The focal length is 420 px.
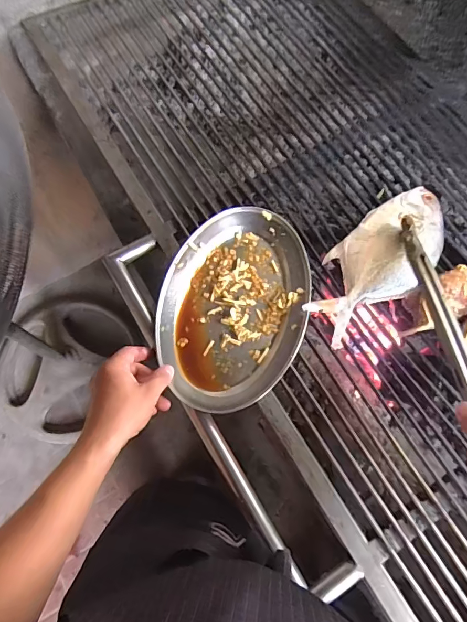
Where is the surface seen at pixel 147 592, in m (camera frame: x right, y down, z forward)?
(-0.070, 0.230, 0.341)

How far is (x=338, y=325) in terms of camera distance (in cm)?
57.4

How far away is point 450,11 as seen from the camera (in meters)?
0.684

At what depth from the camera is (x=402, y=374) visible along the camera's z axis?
0.567 meters

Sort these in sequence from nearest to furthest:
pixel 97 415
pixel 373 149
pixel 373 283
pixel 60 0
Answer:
pixel 97 415, pixel 373 283, pixel 373 149, pixel 60 0

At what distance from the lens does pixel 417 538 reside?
49.1cm

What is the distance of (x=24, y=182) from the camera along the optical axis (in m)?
0.646

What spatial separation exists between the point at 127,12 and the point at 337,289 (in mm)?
656

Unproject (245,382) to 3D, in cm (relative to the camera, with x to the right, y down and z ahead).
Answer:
(1.6, 9.3, 54.4)

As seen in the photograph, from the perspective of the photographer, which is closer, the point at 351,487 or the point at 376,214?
the point at 351,487

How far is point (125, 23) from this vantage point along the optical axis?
2.548 feet

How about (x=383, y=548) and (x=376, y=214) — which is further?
(x=376, y=214)

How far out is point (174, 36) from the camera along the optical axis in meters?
0.777

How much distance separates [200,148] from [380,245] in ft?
1.070

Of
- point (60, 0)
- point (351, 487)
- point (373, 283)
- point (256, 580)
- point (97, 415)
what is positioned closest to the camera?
point (256, 580)

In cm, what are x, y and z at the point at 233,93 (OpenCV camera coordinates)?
(0.0, -37.8, 72.6)

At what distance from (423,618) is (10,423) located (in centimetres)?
128.4

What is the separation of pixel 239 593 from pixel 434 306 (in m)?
0.373

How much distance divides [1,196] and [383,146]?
0.594 m

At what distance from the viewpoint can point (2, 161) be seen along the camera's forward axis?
0.556 m

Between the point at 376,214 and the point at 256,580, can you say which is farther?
the point at 376,214

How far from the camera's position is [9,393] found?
1.385m

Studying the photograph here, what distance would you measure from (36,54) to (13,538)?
0.809 m
